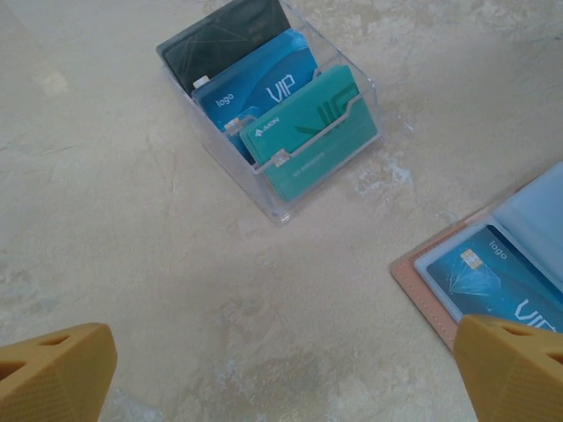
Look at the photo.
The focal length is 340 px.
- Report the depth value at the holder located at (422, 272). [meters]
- Somewhere near 0.205 meters.
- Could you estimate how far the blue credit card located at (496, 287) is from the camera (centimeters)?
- Its depth is about 19.5 centimeters.
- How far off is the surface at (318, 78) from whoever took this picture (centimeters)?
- Looks like 22.8 centimeters.
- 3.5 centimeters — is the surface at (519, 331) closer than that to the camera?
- No
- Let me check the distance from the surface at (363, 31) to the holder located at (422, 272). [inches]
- My estimate is 9.1 inches.
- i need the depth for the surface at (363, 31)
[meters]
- Approximately 0.315 meters.
